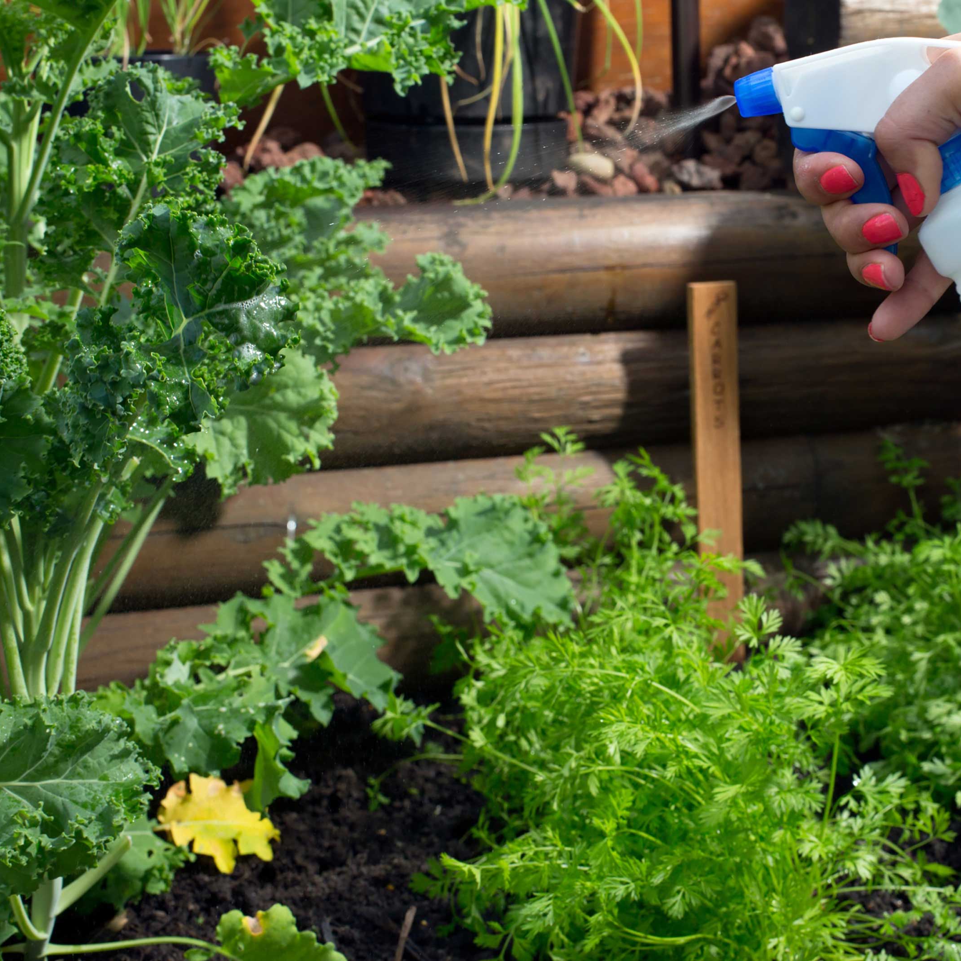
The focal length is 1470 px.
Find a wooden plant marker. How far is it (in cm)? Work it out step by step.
Location: (716, 431)
Opposite edges: (710, 281), (733, 659)
Apparent size = sqrt((733 - 710)**2 + (659 - 281)**2) = 379 px
Actual size ~ 19.2 cm
Depth = focal length * actual size / apparent size = 1470 * 19.2 / 379 = 74.5 cm
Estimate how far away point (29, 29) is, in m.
0.504
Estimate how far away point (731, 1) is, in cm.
95.2
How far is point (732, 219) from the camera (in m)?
0.801
